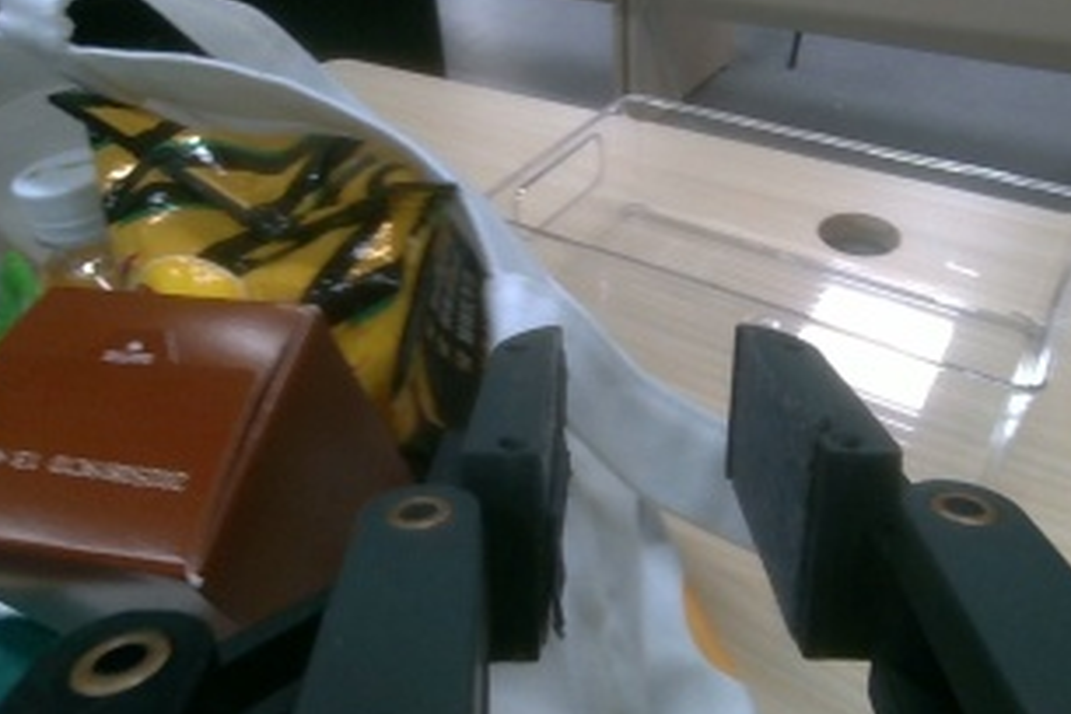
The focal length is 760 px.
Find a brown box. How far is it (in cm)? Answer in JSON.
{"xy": [138, 425], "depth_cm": 12.6}
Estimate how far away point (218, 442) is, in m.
0.12
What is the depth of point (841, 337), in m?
0.40
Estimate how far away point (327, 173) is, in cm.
19.5
